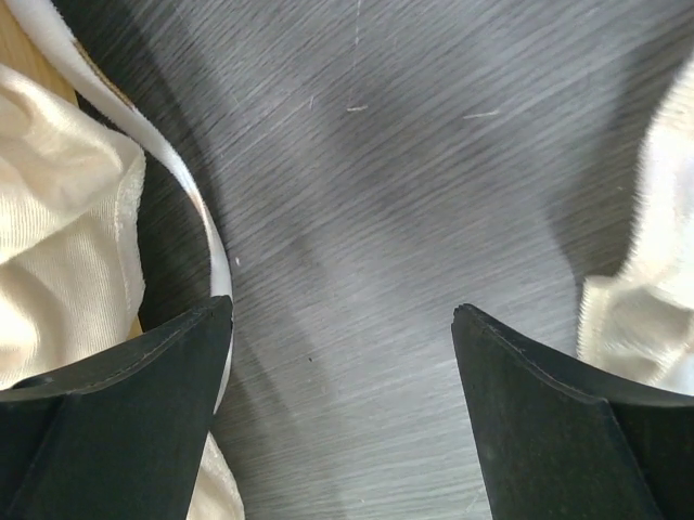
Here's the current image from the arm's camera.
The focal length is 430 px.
Given the surface at (x=41, y=20) and the surface at (x=161, y=115), return the one farther from the camera. the surface at (x=161, y=115)
Which one is more distant from the lens: the surface at (x=464, y=359) or the surface at (x=553, y=404)? the surface at (x=464, y=359)
how far the surface at (x=33, y=486) from the surface at (x=50, y=365) 9.1 cm
Estimate how far from the lens the surface at (x=9, y=339) is. 12.8 cm
Tell me the distance from the viewpoint to the surface at (x=50, y=365). 13.6 cm
From where this photo was taken, how far away is the surface at (x=33, y=486)? 6.1 cm
how far the surface at (x=9, y=339) from the surface at (x=464, y=359) 14.2 cm
